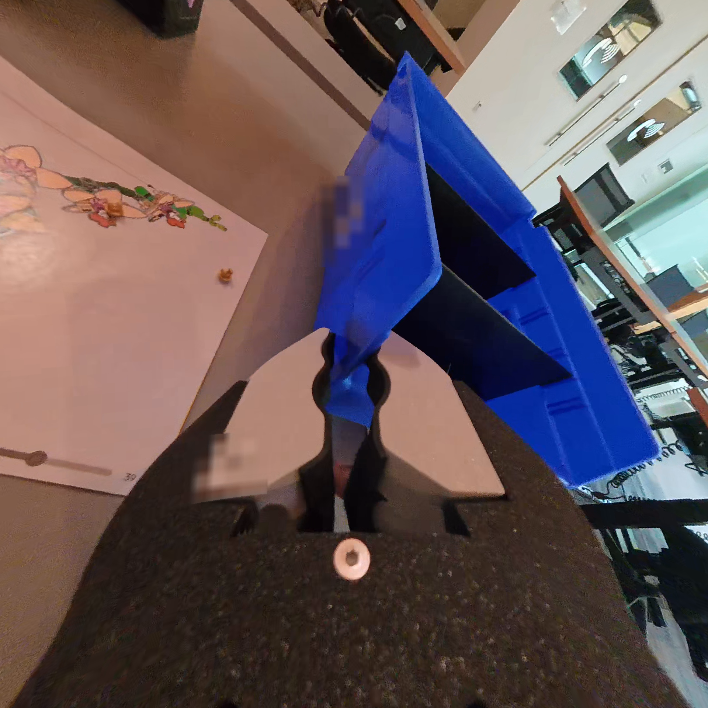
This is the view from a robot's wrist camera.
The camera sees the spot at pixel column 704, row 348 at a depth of 4.3 m.
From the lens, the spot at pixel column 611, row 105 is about 3.5 m away.
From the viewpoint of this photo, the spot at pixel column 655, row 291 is 2.8 m away.
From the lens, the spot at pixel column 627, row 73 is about 3.3 m away.
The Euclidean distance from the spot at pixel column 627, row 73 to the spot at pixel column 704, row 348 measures 3.8 m.
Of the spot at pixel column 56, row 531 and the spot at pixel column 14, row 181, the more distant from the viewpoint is the spot at pixel column 14, row 181.
